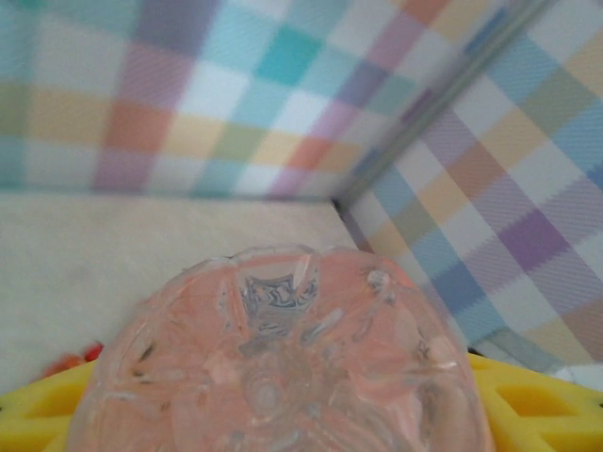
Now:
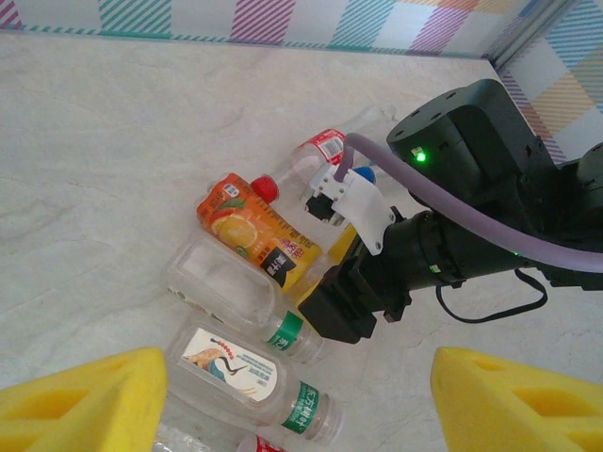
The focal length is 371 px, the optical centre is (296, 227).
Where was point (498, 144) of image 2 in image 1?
moved
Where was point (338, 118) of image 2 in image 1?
[189, 266]
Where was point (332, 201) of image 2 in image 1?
hidden
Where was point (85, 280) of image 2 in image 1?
out of view
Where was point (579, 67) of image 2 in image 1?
[395, 217]
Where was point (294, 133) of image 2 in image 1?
[142, 285]
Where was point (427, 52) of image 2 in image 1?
[281, 196]
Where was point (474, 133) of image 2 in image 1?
moved
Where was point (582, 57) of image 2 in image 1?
[396, 210]
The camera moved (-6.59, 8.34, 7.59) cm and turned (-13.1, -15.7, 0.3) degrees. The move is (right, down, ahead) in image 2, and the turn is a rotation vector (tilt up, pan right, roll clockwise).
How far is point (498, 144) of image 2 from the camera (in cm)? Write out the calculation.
Match in image 1: it moved, so can't triangulate
Estimated depth ~ 19.7 cm
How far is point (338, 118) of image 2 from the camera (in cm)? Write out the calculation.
Match in image 1: (189, 266)
Lens distortion: small
Without the rotation = (189, 266) rotated by (13.1, 15.7, -0.3) degrees = (294, 181)
Parallax in y = 181 - 118 = 63 px
Pixels from centre = 181 - 227 = -46 px
Depth = (focal length * move down - pixels from centre * move ahead) / parallax = (371 * 8.34 - (-46) * 7.59) / 63 = (3094.14 - (-349.14)) / 63 = 3443.28 / 63 = 54.7 cm
